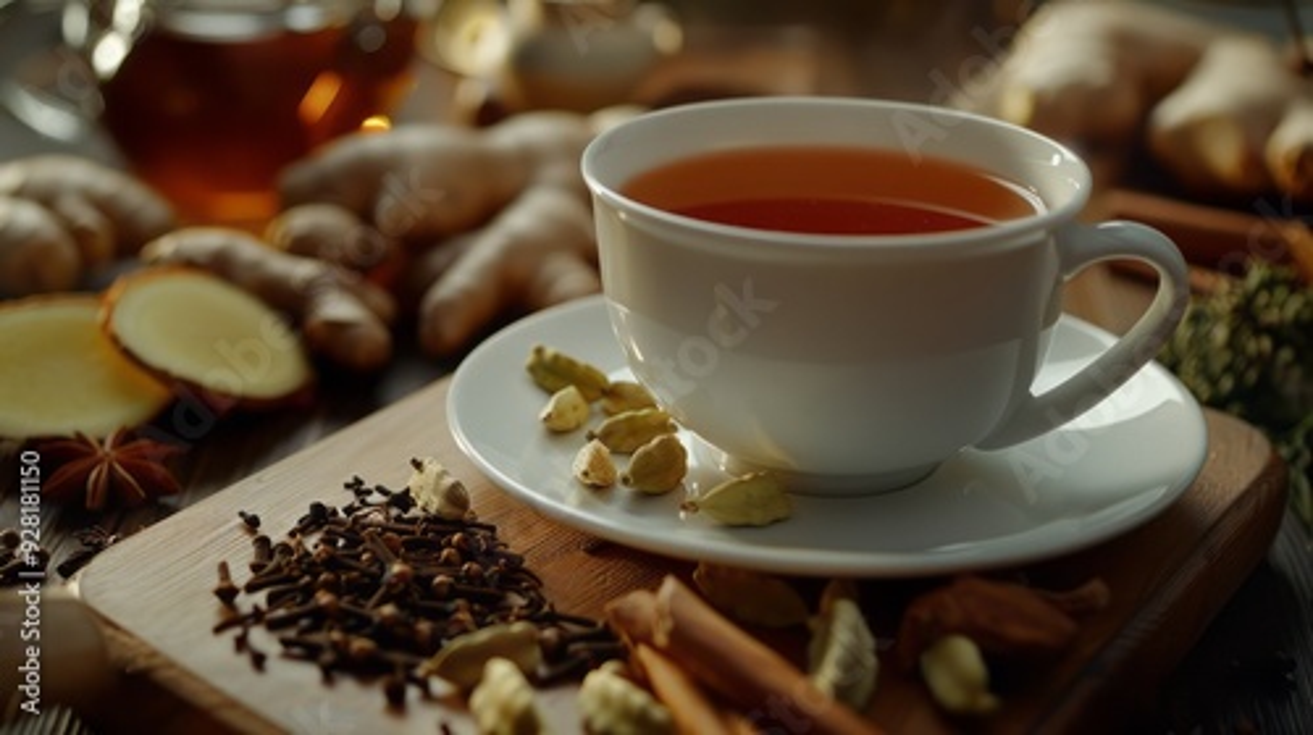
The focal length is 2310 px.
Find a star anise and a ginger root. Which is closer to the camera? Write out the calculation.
Star anise: at (108, 471), depth: about 49.0 cm
Ginger root: at (458, 216), depth: about 63.6 cm
Depths: 49.0 < 63.6
Closer to the camera: star anise
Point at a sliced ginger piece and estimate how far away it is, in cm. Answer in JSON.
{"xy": [208, 337], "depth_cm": 54.0}
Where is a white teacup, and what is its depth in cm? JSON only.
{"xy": [857, 297], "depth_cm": 40.8}
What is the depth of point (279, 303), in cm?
58.0
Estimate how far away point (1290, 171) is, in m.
0.618
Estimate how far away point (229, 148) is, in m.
0.649
